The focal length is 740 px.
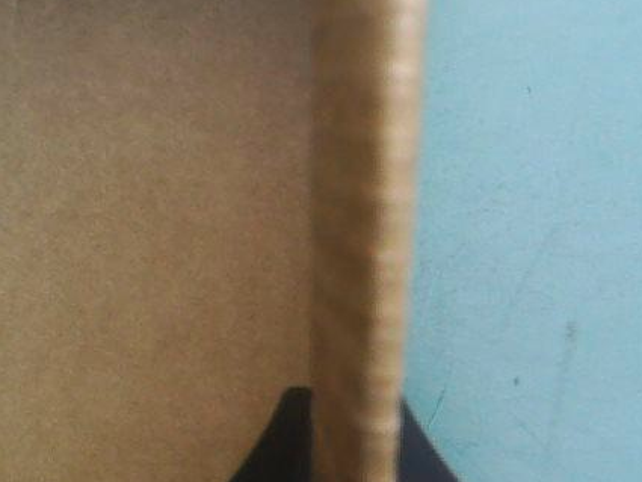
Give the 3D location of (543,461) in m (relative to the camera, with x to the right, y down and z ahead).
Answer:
(0.104, 0.103, 0.348)

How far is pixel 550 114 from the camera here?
0.42 m

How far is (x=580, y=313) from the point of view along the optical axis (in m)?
0.38

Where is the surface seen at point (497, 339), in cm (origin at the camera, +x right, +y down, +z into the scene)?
(8.9, 4.9, 37.4)

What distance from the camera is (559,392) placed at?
0.36 m

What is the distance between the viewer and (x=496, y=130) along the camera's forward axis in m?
0.42

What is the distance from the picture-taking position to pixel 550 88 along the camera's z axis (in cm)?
43.0

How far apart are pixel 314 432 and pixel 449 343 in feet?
0.92

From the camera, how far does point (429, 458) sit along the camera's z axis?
94 millimetres

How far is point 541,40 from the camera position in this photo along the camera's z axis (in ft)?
1.46

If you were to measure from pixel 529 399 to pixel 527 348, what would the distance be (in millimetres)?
26

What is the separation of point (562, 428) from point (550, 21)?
24.1 cm

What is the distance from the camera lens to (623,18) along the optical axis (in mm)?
444

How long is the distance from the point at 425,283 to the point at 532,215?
0.07 meters

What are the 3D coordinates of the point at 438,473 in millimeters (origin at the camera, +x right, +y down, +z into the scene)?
(14, 28, 90)

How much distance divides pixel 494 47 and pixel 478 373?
0.20 m

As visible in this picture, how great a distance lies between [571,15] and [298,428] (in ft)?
1.35

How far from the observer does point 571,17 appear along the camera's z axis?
448mm
